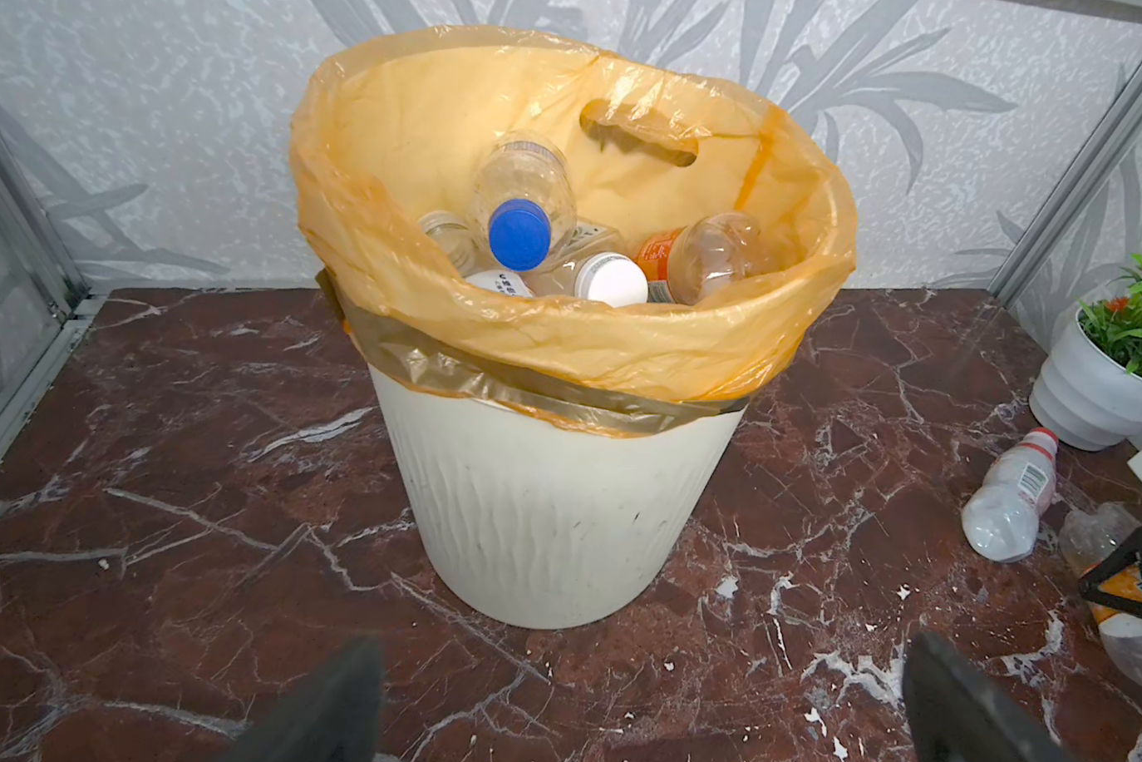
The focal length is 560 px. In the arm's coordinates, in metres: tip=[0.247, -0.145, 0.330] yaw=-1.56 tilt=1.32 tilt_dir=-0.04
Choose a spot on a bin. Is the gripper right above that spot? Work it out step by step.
Bin: at (553, 511)
Going straight down, the gripper lands: below the image
Offset right in the image ≈ -0.015 m
Offset up in the image ≈ 0.126 m
Image right, in the arm's axes = (cos(yaw), sin(yaw)) = (cos(-1.56), sin(-1.56)) = (0.011, -1.000)
Image up, in the arm's axes = (-sin(yaw), cos(yaw)) = (1.000, 0.011)
Move = offset right × image right + offset up × image up = -0.015 × (0.011, -1.000) + 0.126 × (1.000, 0.011) = (0.126, 0.016) m
New position = tip + move = (0.247, -0.145) + (0.126, 0.016) = (0.373, -0.129) m
Distance to move = √(0.126² + 0.016²) = 0.127 m
Lined up (within 0.02 m)? 0.127 ≥ 0.02, so no
